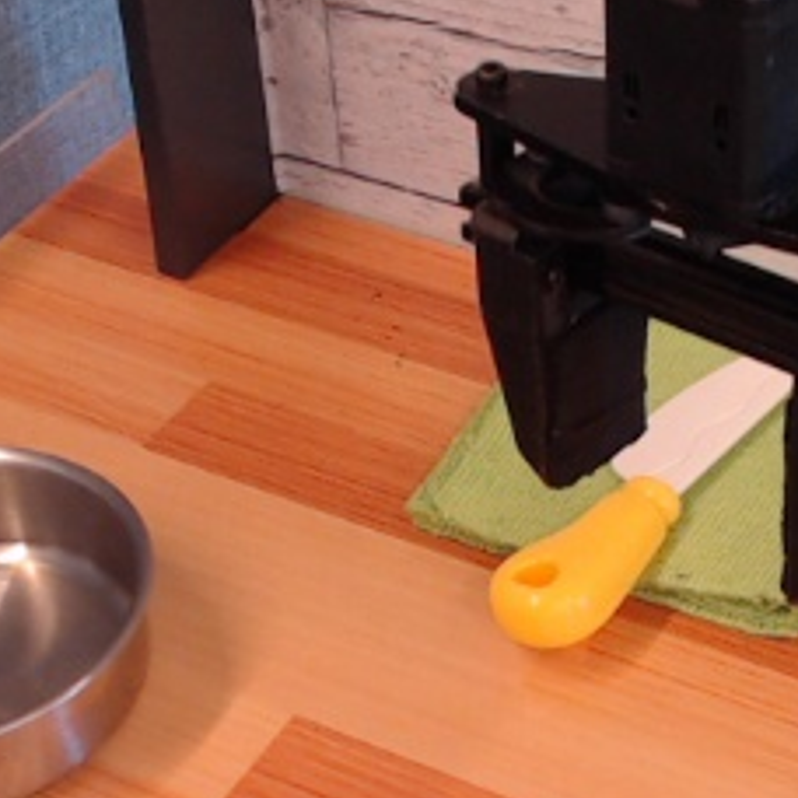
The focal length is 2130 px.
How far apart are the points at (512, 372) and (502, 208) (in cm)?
2.9
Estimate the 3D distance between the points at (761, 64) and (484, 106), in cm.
6.1
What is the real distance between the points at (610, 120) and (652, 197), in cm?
1.3
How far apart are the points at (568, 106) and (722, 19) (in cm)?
5.1
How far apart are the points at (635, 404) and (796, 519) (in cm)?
5.8
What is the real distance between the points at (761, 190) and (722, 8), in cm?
2.8
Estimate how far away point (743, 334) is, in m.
0.333
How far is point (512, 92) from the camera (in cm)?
34.4
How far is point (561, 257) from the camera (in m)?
0.346
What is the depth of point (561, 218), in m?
0.348
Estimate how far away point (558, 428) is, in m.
0.365
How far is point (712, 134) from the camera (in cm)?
30.6
